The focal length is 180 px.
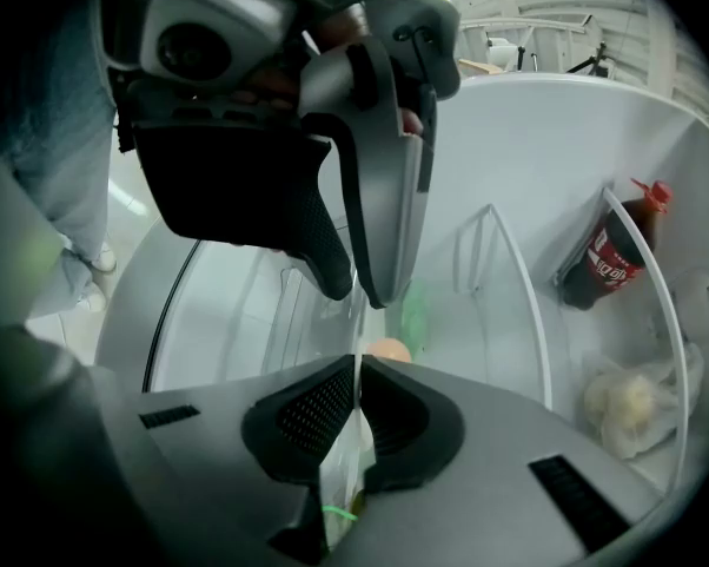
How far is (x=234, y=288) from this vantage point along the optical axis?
207mm

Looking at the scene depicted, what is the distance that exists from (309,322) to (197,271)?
14.2cm

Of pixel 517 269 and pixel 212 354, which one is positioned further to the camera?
pixel 212 354

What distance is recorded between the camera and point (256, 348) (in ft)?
0.73

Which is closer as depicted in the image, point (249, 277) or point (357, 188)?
point (357, 188)

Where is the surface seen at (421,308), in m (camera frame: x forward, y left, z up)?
(0.340, -0.132, -0.050)

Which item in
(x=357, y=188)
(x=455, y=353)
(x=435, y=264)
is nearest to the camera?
(x=357, y=188)

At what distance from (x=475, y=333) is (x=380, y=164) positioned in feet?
1.44

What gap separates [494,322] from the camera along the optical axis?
351mm

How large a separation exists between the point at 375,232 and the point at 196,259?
0.22m

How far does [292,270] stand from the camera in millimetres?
247

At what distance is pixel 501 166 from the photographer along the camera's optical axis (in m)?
0.14

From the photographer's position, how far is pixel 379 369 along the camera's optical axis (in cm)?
7.3

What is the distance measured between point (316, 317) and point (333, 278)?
9.3 cm

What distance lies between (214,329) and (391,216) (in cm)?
22.2

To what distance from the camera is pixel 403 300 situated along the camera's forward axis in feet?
1.16

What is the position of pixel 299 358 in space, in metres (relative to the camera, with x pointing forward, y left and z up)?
(0.180, 0.058, -0.081)

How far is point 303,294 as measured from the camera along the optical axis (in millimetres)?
218

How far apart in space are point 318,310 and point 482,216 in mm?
250

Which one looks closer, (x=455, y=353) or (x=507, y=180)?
(x=507, y=180)

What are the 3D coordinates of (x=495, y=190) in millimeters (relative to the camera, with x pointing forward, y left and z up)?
(167, -172, 112)

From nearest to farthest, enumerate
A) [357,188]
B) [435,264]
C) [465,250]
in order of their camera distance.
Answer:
[357,188] < [465,250] < [435,264]

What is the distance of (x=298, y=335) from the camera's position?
195 millimetres
